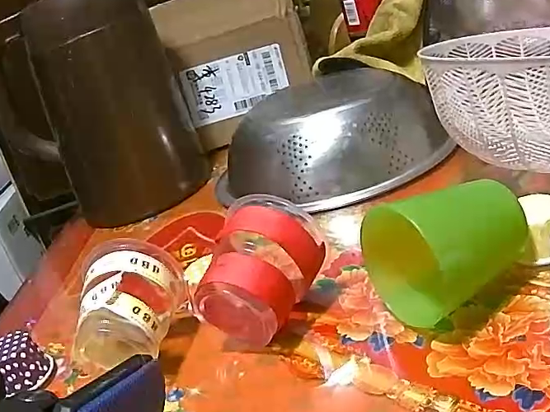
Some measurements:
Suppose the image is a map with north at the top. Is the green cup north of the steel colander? No
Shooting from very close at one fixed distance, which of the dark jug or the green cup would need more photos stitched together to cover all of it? The dark jug
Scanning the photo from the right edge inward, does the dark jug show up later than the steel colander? Yes
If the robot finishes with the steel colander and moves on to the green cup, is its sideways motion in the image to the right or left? Right
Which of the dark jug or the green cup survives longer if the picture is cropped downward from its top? The green cup
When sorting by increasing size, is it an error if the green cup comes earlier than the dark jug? No
